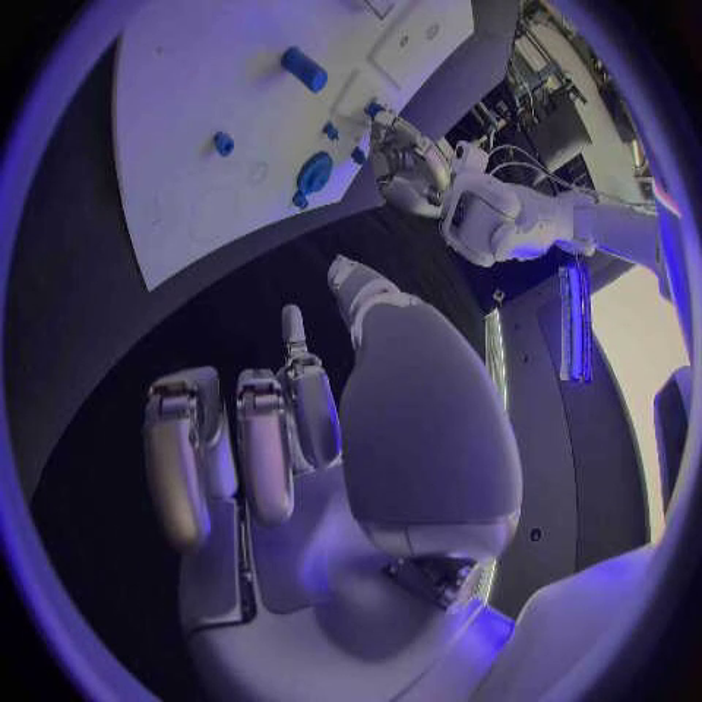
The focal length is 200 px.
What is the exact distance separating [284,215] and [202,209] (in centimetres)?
15.9

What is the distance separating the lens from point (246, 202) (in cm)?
19.9

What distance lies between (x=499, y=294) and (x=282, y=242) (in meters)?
3.033

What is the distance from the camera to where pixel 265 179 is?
7.59 inches

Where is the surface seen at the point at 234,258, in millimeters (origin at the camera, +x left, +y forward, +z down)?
(189, 295, -128)

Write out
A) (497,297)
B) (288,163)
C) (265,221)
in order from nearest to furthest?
1. (288,163)
2. (265,221)
3. (497,297)

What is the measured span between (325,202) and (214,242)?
24.1 cm

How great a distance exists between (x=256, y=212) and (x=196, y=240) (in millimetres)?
90

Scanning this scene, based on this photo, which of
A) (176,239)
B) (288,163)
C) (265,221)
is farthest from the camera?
(265,221)

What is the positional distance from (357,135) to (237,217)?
207mm

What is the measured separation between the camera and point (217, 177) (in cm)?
13.8

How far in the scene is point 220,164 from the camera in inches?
5.07

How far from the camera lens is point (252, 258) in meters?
0.342

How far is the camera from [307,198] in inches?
11.86

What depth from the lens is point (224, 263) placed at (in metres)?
0.282

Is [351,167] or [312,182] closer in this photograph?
[312,182]

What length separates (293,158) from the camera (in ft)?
0.649

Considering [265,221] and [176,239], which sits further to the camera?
[265,221]

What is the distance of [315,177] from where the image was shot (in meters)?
0.241

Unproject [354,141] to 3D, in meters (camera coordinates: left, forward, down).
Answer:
(-0.016, 0.246, -0.266)

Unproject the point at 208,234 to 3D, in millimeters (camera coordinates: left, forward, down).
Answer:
(161, 185, -110)

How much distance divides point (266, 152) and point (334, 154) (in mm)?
129

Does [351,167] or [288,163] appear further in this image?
[351,167]
